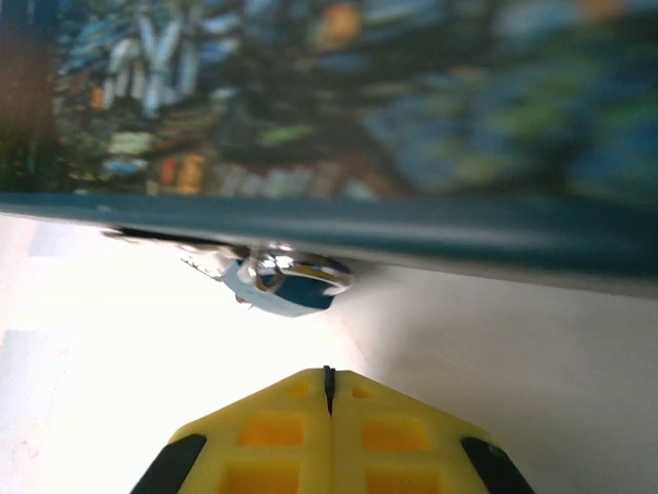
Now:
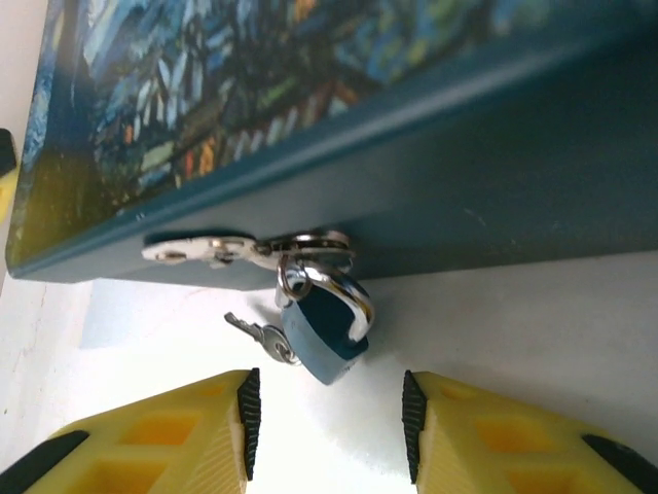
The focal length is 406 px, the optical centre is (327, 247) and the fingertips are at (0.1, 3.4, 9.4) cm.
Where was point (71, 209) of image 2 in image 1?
[22, 158]
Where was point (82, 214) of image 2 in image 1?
[35, 171]
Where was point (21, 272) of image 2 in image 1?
out of view
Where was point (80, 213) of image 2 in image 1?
[32, 169]
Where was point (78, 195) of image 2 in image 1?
[31, 144]
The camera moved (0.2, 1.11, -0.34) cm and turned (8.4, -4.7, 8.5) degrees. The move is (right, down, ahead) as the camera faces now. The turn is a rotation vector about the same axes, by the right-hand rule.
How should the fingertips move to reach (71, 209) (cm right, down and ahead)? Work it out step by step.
In image 1: (22, 158)
Lens distortion: small
With the camera's turn undone = (22, 158) rotated by (-8.4, 4.7, -8.5) degrees = (70, 262)
Shift in y = 262 - 209 = 53 px
Pixels from centre = 262 - 247 = 15 px
Depth = (focal length * move down - pixels from centre * move ahead) / shift = (406 * 1.11 - 15 * (-0.34)) / 53 = (450.66 - (-5.1)) / 53 = 455.76 / 53 = 8.6 cm
Right of the camera = (x - centre x) * depth / focal length = (71 - 327) * 8.6 / 406 = -5.4 cm
Down from the camera = (y - centre y) * depth / focal length = (209 - 247) * 8.6 / 406 = -0.8 cm
Offset = (right, down, depth) - fingertips = (-5.4, -0.8, 8.6) - (0.1, 3.4, 9.4) = (-5.5, -4.2, -0.8) cm
If I closed now, would that point be between the fingertips? no
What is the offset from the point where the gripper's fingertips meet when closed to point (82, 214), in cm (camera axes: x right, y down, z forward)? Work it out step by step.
In image 1: (35, 171)
Lens distortion: small
With the camera's turn undone = (35, 171) rotated by (-8.4, 4.7, -8.5) degrees = (82, 272)
Shift in y = 272 - 214 = 58 px
Pixels from centre = 272 - 247 = 25 px
Depth = (focal length * move down - pixels from centre * move ahead) / shift = (406 * 1.11 - 25 * (-0.34)) / 58 = (450.66 - (-8.5)) / 58 = 459.16 / 58 = 7.9 cm
Right of the camera = (x - centre x) * depth / focal length = (82 - 327) * 7.9 / 406 = -4.8 cm
Down from the camera = (y - centre y) * depth / focal length = (214 - 247) * 7.9 / 406 = -0.6 cm
Offset = (right, down, depth) - fingertips = (-4.8, -0.6, 7.9) - (0.1, 3.4, 9.4) = (-4.9, -4.0, -1.5) cm
If I closed now, would that point be between the fingertips? no
